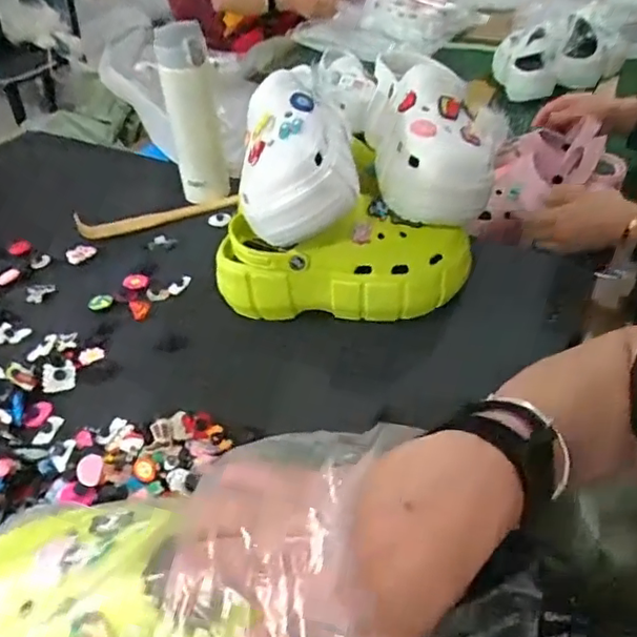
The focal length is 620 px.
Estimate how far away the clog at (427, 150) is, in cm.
64.4
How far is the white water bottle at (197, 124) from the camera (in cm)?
83.1
